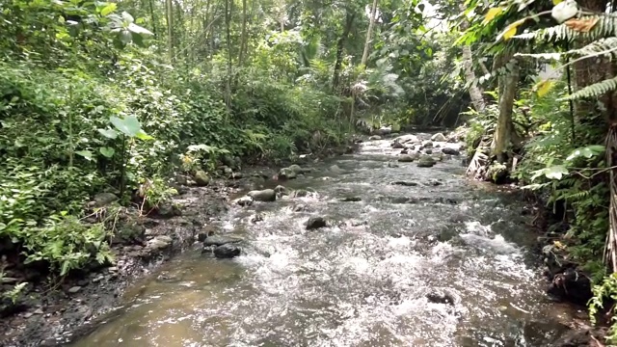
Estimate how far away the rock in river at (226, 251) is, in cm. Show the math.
Edges: (212, 250), (241, 250)
True size ≈ 36.2 cm
Size in pixels = 241 − 212 = 29 px
Focal length ≈ 380 px
Distance = focal length × true size ÷ size in pixels = 380 × 36.2 ÷ 29 = 474.3 cm
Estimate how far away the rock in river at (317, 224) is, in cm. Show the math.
Edges: (305, 225), (326, 221)
True size ≈ 33.3 cm
Size in pixels = √((326 − 305)² + (225 − 221)²) = 21 px
Distance = focal length × true size ÷ size in pixels = 380 × 33.3 ÷ 21 = 602.6 cm
